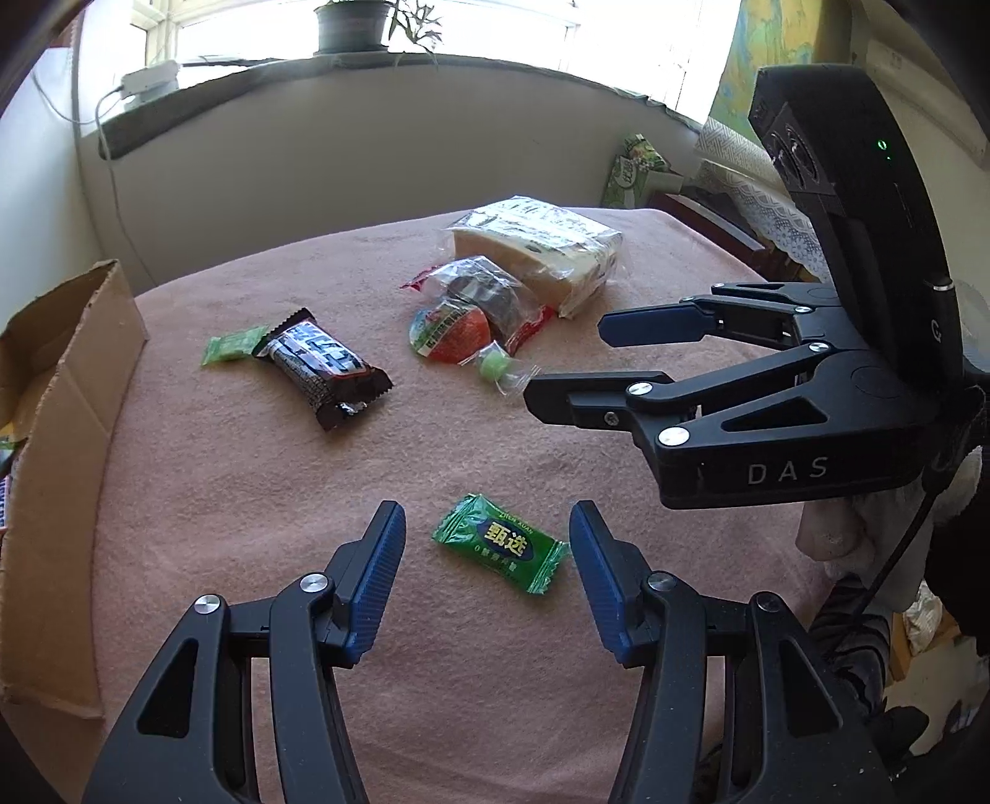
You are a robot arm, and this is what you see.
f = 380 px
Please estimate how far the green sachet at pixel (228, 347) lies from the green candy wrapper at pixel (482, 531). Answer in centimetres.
17.5 cm.
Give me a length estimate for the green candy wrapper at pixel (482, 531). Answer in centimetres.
4.5 cm.
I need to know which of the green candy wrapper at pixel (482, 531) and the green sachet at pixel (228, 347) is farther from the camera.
The green sachet.
